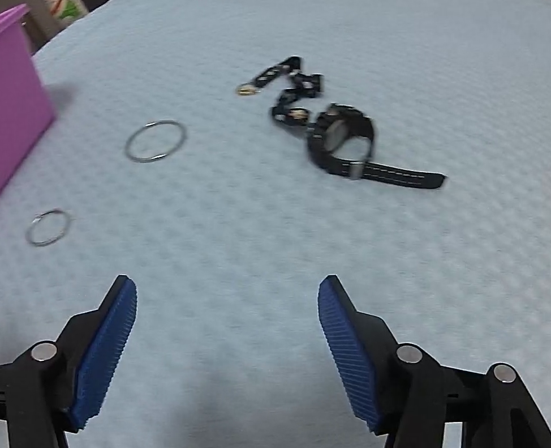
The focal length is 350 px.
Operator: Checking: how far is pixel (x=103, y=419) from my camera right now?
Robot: The depth is 19.4 cm.
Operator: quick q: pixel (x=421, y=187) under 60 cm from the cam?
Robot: yep
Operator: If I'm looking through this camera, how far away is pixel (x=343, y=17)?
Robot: The camera is 54.5 cm from pixel (x=343, y=17).
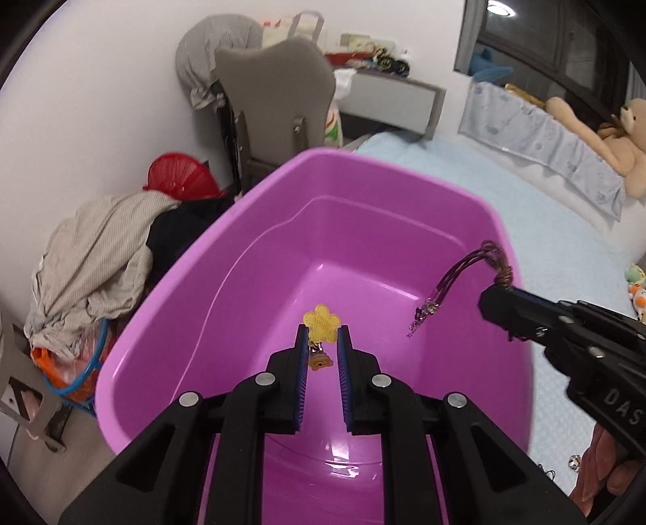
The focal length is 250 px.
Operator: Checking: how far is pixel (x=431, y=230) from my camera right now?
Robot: The depth is 30.0 cm.
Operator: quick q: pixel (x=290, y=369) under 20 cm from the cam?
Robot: yep
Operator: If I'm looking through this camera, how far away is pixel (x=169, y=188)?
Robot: The camera is 77.1 cm from pixel (x=169, y=188).
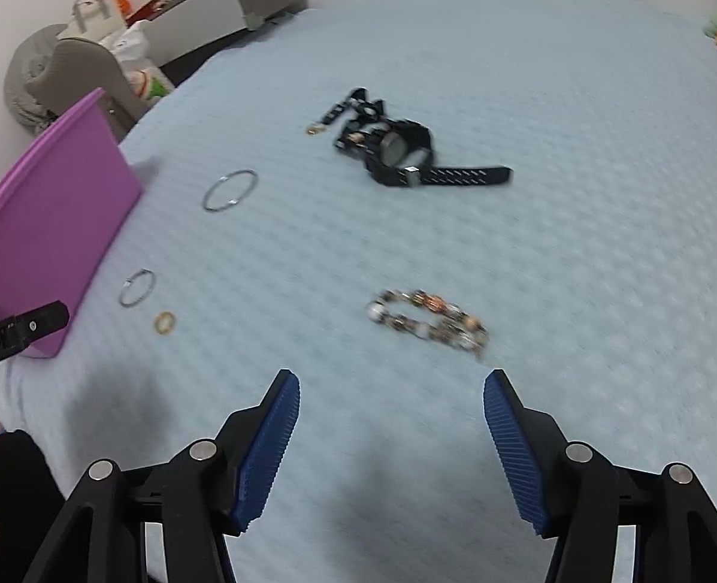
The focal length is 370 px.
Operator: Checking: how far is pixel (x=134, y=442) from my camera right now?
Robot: The depth is 24.0 cm.
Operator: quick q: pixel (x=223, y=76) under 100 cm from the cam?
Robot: yep
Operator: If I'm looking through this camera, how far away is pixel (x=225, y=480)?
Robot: The camera is 7.1 cm from pixel (x=225, y=480).
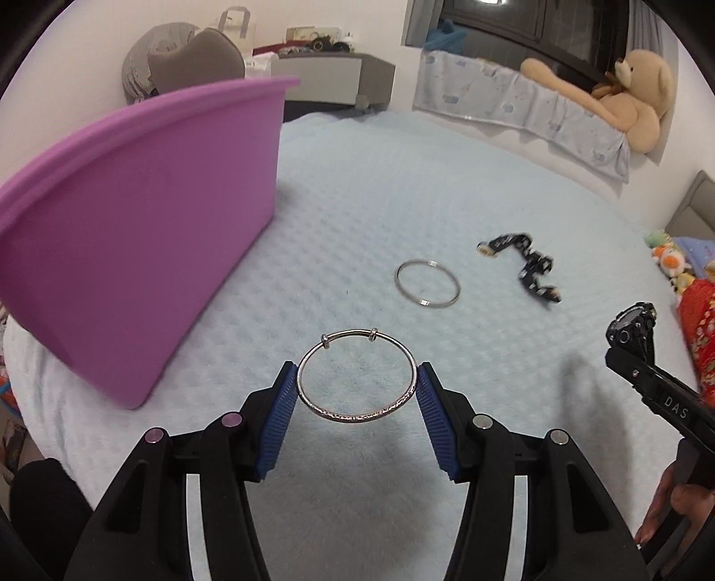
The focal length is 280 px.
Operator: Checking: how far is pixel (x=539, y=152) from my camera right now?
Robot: The depth is 94.3 cm.
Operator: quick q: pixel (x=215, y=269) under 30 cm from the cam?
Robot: yep
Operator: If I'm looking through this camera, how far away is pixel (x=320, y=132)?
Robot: The camera is 66.3 cm from pixel (x=320, y=132).
